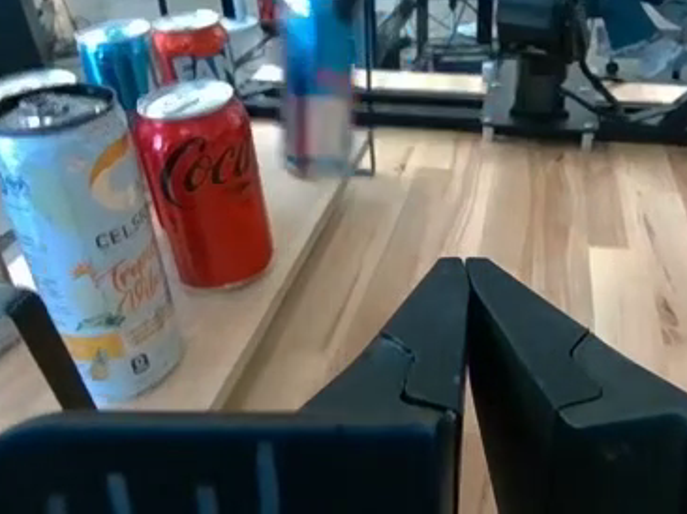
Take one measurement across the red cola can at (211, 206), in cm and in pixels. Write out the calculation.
Actual size ~ 12.9 cm
Edge pixels: (180, 83), (231, 286)
Size in the image = sqrt((231 - 180)**2 + (286 - 83)**2) = 209 px
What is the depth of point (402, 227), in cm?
53.0
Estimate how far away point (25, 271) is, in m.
0.412
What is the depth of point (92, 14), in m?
4.027
